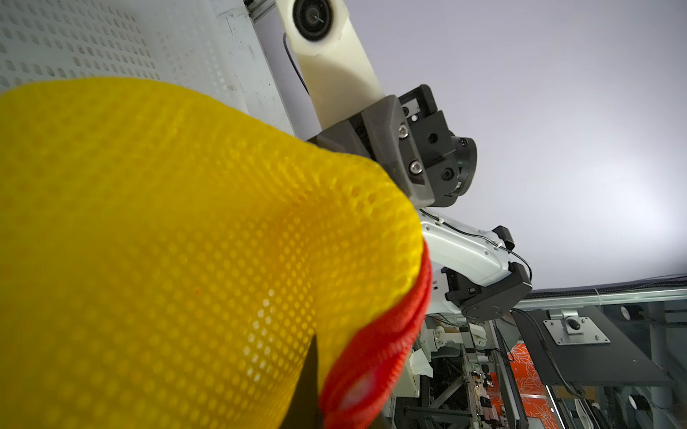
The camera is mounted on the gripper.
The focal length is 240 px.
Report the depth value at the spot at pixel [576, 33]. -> About 494 millimeters from the camera.
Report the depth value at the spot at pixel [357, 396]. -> About 64 millimeters from the camera.
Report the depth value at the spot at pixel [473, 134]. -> About 622 millimeters from the camera.
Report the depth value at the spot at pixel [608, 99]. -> About 511 millimeters from the camera.
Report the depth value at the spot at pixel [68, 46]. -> About 290 millimeters from the camera.
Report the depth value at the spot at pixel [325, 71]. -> About 156 millimeters from the camera.
